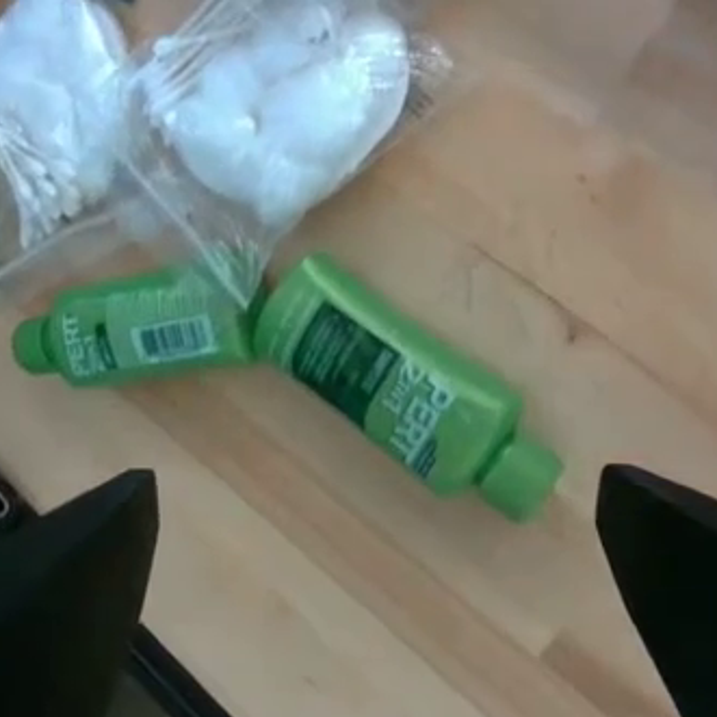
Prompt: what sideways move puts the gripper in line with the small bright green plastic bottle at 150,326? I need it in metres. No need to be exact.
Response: It's 0.07 m to the left.

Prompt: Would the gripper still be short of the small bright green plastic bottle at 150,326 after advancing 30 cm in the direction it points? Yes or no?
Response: no

